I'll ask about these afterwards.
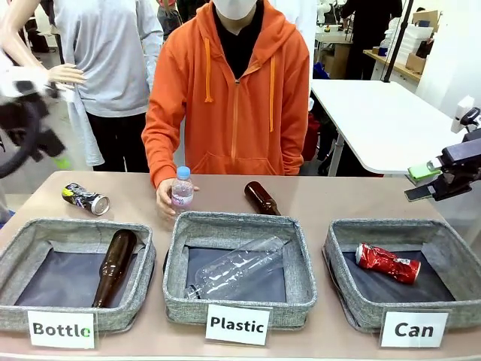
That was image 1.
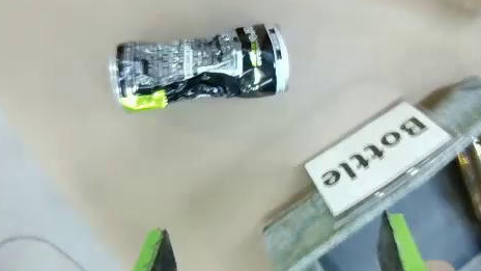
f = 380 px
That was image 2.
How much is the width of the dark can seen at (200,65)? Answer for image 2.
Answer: Approximately 47 millimeters
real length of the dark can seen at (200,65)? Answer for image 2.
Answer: Approximately 131 millimeters
